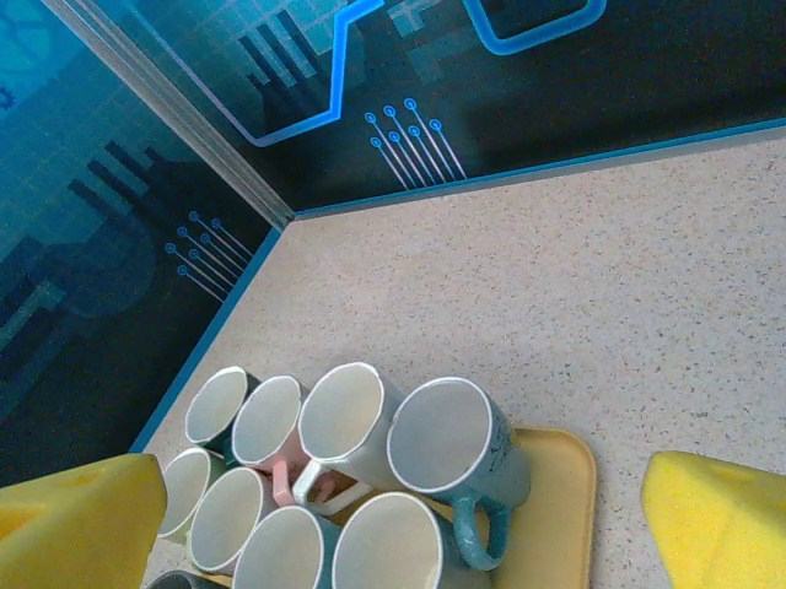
[request] Position of the pale pink mug w.r.t. the fingertips, camera axes x right, y down, z forward, in centimeters.
[reply] (-11.8, 9.2, 34.1)
[request] To reach the handle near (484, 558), what x, y, z offset in centimeters should be added to the fingertip position? Axes are the camera's: x right, y down, z forward.
[reply] (5.3, 12.2, 19.5)
